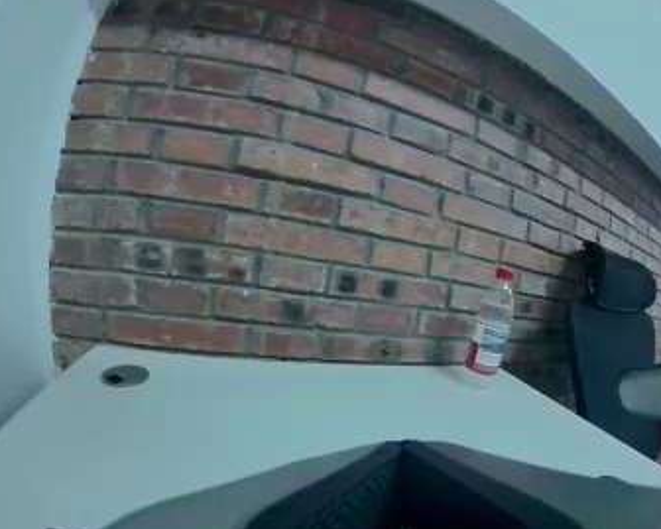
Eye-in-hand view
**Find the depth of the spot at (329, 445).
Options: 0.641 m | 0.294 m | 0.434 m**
0.294 m

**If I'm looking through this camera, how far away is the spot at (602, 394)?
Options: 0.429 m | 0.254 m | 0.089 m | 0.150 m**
0.429 m

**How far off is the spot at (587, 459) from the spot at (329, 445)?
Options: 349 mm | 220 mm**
349 mm

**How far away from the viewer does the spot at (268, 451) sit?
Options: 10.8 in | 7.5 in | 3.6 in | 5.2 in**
10.8 in

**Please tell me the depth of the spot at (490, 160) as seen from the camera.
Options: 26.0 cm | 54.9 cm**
54.9 cm

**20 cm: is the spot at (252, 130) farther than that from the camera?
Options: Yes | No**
Yes

